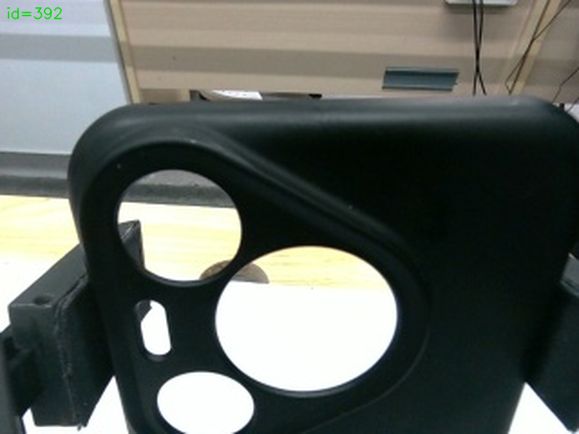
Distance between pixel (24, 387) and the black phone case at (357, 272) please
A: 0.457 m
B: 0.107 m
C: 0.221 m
C
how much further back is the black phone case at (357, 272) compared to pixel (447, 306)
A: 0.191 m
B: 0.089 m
A
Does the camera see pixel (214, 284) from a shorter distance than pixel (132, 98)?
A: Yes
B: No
A
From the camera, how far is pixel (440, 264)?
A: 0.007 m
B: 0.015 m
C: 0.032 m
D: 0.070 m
D
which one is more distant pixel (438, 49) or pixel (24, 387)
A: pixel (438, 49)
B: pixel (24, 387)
A
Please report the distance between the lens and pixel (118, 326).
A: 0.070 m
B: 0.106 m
A
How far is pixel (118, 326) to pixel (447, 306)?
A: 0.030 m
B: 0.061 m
B
